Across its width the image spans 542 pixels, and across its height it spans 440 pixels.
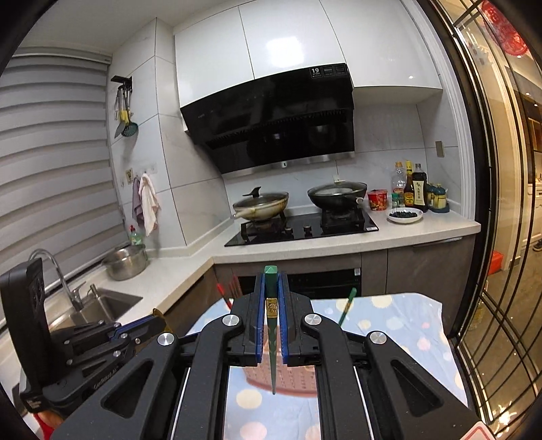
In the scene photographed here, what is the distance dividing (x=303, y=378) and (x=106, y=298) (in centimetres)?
91.9

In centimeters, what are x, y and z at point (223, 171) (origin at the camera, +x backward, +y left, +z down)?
(-137.4, 33.1, -38.2)

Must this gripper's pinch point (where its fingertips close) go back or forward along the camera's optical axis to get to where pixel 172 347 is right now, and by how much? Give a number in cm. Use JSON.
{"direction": "back", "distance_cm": 7.1}

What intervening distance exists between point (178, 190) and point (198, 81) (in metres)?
0.623

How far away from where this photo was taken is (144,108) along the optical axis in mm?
828

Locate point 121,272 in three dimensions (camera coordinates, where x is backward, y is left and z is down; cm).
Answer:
(-82.6, 74.2, 21.9)

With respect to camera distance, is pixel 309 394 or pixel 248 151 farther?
pixel 248 151

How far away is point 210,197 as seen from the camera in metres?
1.283

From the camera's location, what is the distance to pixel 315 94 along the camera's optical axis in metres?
0.836

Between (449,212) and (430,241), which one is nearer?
(430,241)

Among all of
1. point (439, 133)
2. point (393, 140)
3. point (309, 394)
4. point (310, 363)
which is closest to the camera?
point (310, 363)

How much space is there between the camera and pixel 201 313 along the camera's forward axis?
844 millimetres

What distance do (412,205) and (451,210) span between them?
0.851 feet

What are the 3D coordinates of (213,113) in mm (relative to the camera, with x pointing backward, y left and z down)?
(-963, 311, -601)

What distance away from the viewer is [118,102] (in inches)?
29.95

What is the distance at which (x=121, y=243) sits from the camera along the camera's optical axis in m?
1.045

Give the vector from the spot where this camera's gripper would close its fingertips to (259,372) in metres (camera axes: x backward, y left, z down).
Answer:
(-0.191, 0.024, 0.230)

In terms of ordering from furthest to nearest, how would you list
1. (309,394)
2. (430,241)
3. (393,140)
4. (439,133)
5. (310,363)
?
(393,140), (439,133), (430,241), (309,394), (310,363)

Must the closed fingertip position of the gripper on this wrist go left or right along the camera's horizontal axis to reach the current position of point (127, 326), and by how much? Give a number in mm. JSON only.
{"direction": "left", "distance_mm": 136}

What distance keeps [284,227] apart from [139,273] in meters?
0.820

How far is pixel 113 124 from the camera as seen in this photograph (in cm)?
89.2

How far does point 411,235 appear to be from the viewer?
730 mm

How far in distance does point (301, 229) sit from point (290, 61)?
2.843ft

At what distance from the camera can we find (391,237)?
763 mm

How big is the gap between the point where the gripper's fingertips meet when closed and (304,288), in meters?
0.849

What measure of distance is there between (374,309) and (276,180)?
3.517ft

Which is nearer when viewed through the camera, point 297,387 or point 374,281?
point 297,387
